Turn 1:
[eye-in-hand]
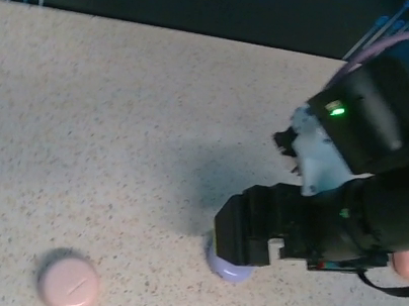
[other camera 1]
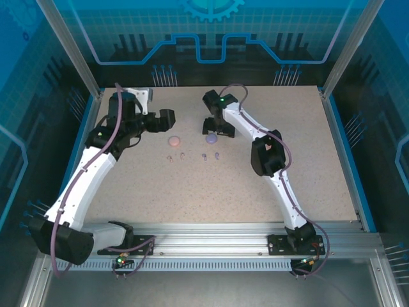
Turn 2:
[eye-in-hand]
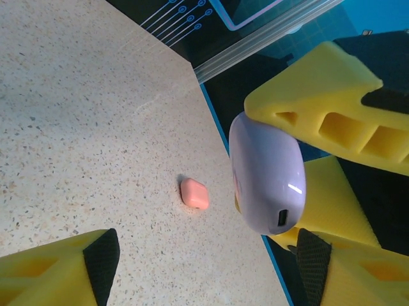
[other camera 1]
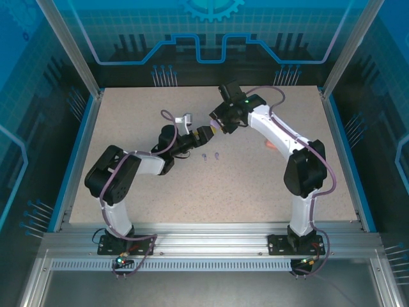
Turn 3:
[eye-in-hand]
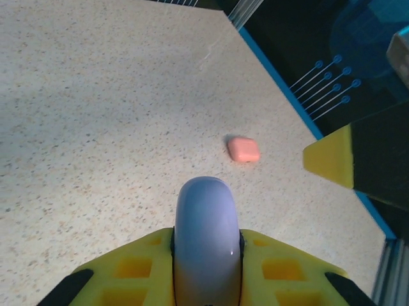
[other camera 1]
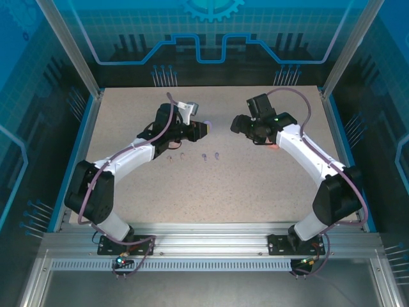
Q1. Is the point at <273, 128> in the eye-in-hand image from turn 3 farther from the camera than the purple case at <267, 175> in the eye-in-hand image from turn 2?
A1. yes

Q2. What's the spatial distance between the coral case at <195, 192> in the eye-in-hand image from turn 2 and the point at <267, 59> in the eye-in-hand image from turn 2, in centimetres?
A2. 49.6 centimeters

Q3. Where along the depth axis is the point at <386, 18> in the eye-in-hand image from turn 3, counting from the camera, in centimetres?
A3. 51.4 centimeters

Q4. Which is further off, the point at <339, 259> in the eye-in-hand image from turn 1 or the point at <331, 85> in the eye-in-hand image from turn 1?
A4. the point at <339, 259> in the eye-in-hand image from turn 1

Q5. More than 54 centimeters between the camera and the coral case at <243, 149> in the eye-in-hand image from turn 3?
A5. no

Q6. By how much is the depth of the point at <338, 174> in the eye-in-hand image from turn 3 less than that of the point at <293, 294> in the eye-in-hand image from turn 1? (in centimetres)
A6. 28.9 centimeters

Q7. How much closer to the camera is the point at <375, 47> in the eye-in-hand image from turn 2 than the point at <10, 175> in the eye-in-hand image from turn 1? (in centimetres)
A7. 28.0 centimeters

